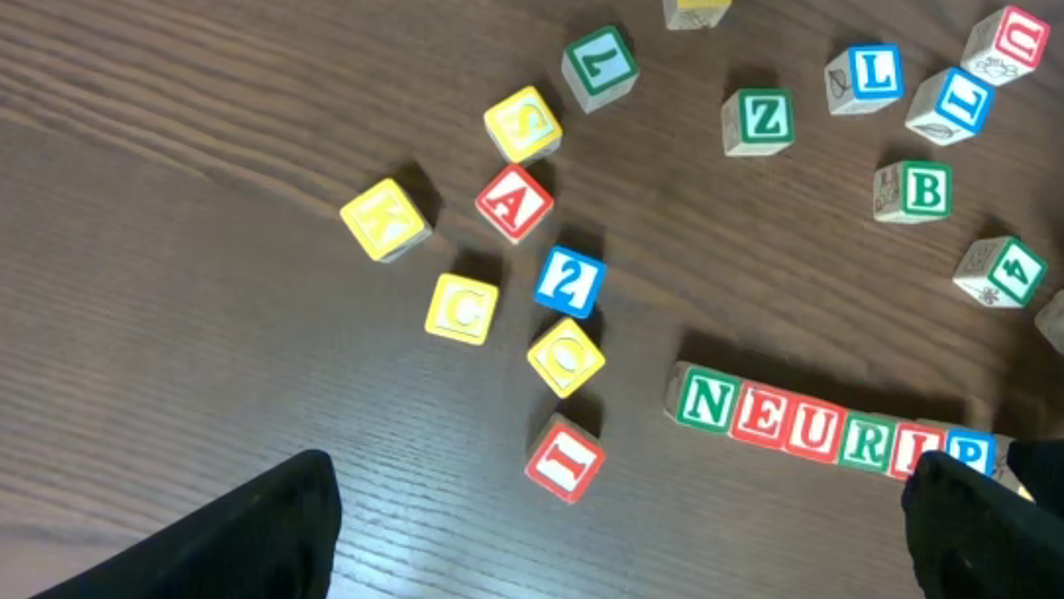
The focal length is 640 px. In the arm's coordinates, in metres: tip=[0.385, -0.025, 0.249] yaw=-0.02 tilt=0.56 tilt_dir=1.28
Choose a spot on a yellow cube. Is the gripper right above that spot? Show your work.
Yellow cube: at (566, 360)
Going straight down, the gripper lands at: (539, 365)
Error right in the image: about 0.013 m
Error up in the image: about 0.003 m
Image right, in the arm's axes = (cos(yaw), sin(yaw)) = (cos(-0.02), sin(-0.02)) = (1.000, -0.020)
Image up, in the arm's axes = (-sin(yaw), cos(yaw)) = (0.020, 1.000)
Move = error right * image right + error up * image up = 0.013 * (1.000, -0.020) + 0.003 * (0.020, 1.000) = (0.013, 0.003) m
Target = tip + move = (0.385, -0.025) + (0.013, 0.003) = (0.398, -0.022) m
Distance to move = sqrt(0.013^2 + 0.003^2) = 0.013 m
Lined up (within 0.02 m)? 0.013 < 0.02, so yes
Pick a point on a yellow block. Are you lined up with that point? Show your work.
Yellow block: at (462, 309)
Going straight down, the gripper lands at: (539, 365)
Error right in the image: about -0.039 m
Error up in the image: about 0.027 m
Image right, in the arm's axes = (cos(yaw), sin(yaw)) = (cos(-0.02), sin(-0.02)) = (1.000, -0.020)
Image up, in the arm's axes = (-sin(yaw), cos(yaw)) = (0.020, 1.000)
Move = error right * image right + error up * image up = -0.039 * (1.000, -0.020) + 0.027 * (0.020, 1.000) = (-0.038, 0.028) m
Target = tip + move = (0.385, -0.025) + (-0.038, 0.028) = (0.347, 0.003) m
Distance to move = sqrt((-0.038)^2 + 0.028^2) = 0.047 m
Lined up (within 0.02 m)? 0.047 >= 0.02, so no
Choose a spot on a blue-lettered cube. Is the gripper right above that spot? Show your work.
Blue-lettered cube: at (862, 73)
Going straight down, the gripper lands at: (539, 365)
Error right in the image: about 0.173 m
Error up in the image: about 0.159 m
Image right, in the arm's axes = (cos(yaw), sin(yaw)) = (cos(-0.02), sin(-0.02)) = (1.000, -0.020)
Image up, in the arm's axes = (-sin(yaw), cos(yaw)) = (0.020, 1.000)
Move = error right * image right + error up * image up = 0.173 * (1.000, -0.020) + 0.159 * (0.020, 1.000) = (0.176, 0.156) m
Target = tip + move = (0.385, -0.025) + (0.176, 0.156) = (0.561, 0.131) m
Distance to move = sqrt(0.176^2 + 0.156^2) = 0.235 m
Lined up (within 0.02 m)? 0.235 >= 0.02, so no
